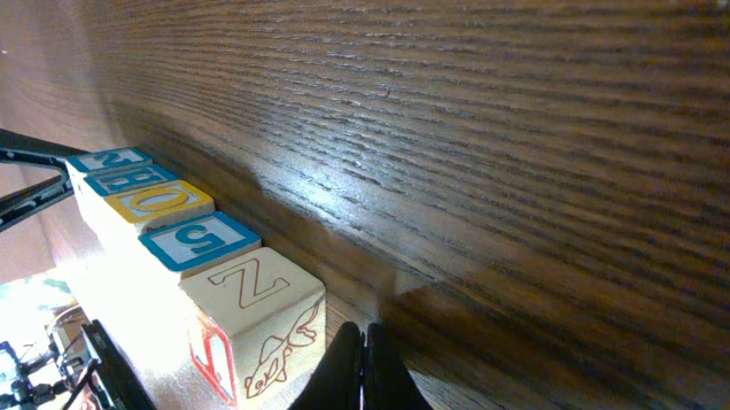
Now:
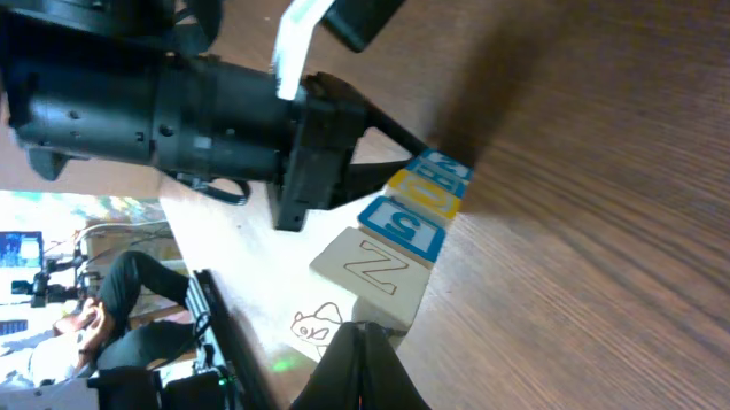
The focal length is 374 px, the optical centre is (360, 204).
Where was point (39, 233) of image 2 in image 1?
[6, 343]
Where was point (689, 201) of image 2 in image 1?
[181, 90]
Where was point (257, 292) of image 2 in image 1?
[116, 323]
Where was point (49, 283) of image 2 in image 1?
[31, 386]
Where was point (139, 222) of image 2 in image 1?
hidden
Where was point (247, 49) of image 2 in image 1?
[18, 91]
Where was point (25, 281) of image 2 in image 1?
[5, 394]
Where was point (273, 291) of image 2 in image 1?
[119, 317]
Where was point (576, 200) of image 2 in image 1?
[153, 128]
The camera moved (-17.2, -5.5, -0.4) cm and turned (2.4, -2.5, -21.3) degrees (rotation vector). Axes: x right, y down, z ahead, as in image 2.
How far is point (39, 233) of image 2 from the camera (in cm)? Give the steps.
Same point in image 1: (6, 343)
Lens distortion: small
With the camera's turn undone = (6, 343) rotated by (-2.4, 2.5, 21.3) degrees = (5, 223)
Shift in x = 5 − 39 = -34 px
Pixels from centre = 5 − 360 = -355 px
Depth = (focal length × move right − pixels from centre × move ahead) / shift = (374 × (-17.2) − (-355) × (-0.4)) / (-34) = (-6432.8 − 142) / (-34) = -6574.8 / (-34) = 193.4 cm
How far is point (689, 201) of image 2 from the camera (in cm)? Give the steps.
Same point in image 1: (181, 90)
Lens distortion: small
With the camera's turn undone = (181, 90) rotated by (-2.4, 2.5, 21.3) degrees = (251, 56)
Shift in x = 251 − 689 = -438 px
Pixels from centre = 251 − 360 = -109 px
Depth = (focal length × move right − pixels from centre × move ahead) / shift = (374 × (-17.2) − (-109) × (-0.4)) / (-438) = (-6432.8 − 43.6) / (-438) = -6476.4 / (-438) = 14.8 cm
